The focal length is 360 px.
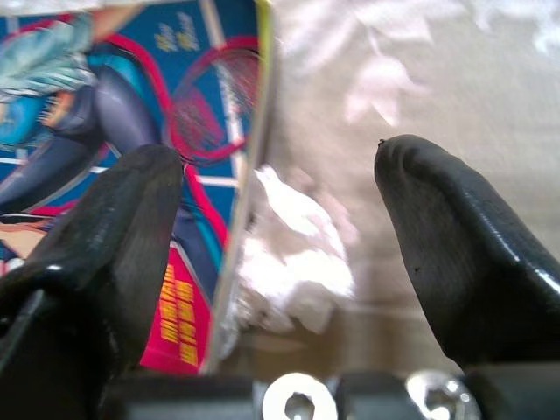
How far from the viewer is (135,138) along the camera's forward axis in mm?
131

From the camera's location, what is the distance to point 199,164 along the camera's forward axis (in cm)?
12.4

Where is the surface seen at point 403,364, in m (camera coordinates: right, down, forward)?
(0.038, 0.049, 0.108)

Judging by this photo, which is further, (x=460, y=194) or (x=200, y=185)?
(x=200, y=185)

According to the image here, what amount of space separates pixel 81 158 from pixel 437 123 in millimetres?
134

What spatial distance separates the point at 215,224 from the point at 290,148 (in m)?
0.039

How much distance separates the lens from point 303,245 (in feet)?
0.377

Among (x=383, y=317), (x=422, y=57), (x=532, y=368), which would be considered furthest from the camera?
(x=422, y=57)

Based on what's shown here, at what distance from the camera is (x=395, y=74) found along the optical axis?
13.3cm

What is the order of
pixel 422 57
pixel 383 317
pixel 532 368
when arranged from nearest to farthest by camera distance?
pixel 532 368, pixel 383 317, pixel 422 57

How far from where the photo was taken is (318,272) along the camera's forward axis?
11.2 cm

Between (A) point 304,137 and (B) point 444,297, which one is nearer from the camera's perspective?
(B) point 444,297

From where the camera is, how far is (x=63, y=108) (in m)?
0.143

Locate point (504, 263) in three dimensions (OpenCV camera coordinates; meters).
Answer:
(0.034, 0.009, 0.054)

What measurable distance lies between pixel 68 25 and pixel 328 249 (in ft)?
0.480

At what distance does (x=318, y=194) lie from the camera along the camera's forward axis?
0.122 m

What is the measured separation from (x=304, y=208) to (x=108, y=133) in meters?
0.081

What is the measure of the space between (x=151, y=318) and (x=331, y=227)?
0.065m

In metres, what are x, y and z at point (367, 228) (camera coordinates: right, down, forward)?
(0.029, 0.008, 0.117)

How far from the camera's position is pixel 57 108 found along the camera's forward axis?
0.471 ft

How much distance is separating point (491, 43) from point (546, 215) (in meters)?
0.066

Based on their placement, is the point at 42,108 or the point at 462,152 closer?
the point at 462,152

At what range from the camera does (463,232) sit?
0.060 m
